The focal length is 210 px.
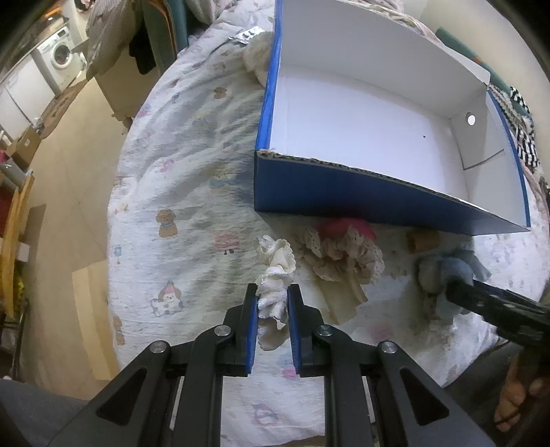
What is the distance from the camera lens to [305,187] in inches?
4.63

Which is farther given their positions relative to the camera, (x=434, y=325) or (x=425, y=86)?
(x=425, y=86)

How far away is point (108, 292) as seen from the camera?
0.500 ft

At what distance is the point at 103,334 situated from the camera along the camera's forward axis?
17.26 inches

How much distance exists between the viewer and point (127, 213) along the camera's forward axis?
0.18 meters

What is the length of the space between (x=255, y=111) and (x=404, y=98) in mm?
240

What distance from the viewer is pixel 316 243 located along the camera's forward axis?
0.17m

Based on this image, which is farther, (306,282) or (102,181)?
(102,181)

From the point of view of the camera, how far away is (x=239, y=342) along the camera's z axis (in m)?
0.07

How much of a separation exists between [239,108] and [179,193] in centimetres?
13.7

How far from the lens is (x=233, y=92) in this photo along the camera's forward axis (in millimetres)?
245

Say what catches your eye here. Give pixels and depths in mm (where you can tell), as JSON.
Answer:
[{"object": "printed bedsheet", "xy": [193, 193], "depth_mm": 192}, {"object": "lace scrunchie", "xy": [340, 254]}, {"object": "white frilly scrunchie", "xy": [275, 272], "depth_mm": 111}, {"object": "blue box", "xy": [344, 193], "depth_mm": 117}]

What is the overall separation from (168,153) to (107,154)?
3.048 ft

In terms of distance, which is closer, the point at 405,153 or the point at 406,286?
the point at 406,286

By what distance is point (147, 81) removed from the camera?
0.52 m

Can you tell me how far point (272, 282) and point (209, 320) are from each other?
0.09 metres

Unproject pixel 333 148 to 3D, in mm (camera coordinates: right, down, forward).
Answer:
(67, -95, 214)

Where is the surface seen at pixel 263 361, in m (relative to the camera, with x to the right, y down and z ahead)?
(-0.008, 0.104, 0.151)
